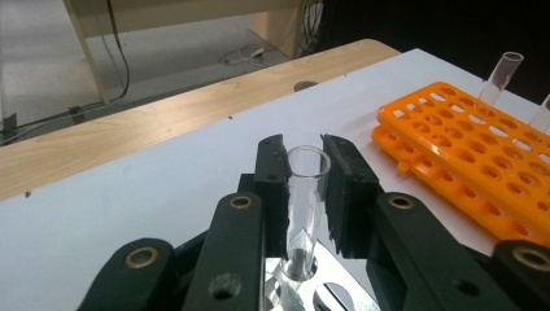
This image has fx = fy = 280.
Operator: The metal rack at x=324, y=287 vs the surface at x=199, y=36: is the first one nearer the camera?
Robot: yes
